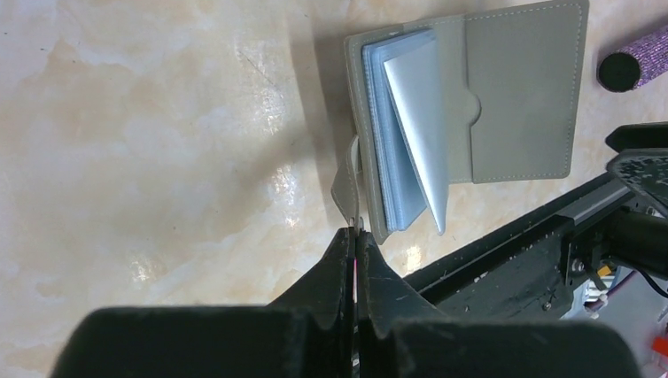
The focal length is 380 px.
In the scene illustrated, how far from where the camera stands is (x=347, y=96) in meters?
0.202

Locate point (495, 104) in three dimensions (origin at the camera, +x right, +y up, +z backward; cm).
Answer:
(9.2, 4.9, -21.4)

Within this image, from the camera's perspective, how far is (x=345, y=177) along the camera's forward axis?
20.7 cm

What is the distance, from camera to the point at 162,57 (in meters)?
0.153

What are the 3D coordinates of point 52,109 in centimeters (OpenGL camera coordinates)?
(-9.9, 2.8, -14.0)

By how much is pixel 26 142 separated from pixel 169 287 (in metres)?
0.079

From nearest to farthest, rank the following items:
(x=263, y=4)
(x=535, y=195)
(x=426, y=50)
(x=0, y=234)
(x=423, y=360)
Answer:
(x=423, y=360) → (x=0, y=234) → (x=263, y=4) → (x=426, y=50) → (x=535, y=195)

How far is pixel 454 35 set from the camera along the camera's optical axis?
0.674 feet

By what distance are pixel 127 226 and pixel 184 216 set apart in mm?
22

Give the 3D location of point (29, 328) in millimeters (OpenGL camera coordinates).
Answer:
(-117, -54, -152)

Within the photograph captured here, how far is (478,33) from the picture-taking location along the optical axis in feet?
0.667

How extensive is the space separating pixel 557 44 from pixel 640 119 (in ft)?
1.012

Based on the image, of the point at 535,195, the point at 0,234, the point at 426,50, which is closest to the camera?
the point at 0,234

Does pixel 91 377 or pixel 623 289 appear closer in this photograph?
pixel 91 377

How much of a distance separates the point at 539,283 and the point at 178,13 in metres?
0.368

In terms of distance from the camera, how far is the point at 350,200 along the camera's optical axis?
8.26 inches

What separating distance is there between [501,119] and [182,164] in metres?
0.172

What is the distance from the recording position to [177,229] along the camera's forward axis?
0.172 metres

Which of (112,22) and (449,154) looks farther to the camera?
(449,154)

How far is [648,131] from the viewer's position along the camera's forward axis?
0.192 m

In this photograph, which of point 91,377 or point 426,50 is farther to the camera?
point 426,50

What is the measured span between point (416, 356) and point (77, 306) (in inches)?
6.79

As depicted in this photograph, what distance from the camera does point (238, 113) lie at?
6.84 inches
